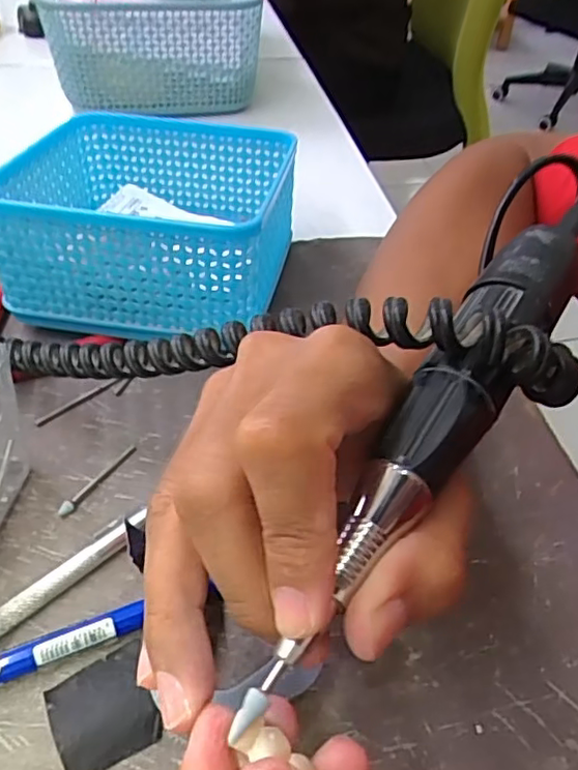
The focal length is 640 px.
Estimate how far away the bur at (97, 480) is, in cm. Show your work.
Edge pixels: (57, 515), (137, 449)
Real span ≈ 4.2 cm
Span in the image = √((137 − 57)² + (515 − 449)²) = 104 px
Distance from the camera = focal length × real span ÷ span in the image = 640 × 4.2 ÷ 104 = 25.8 cm
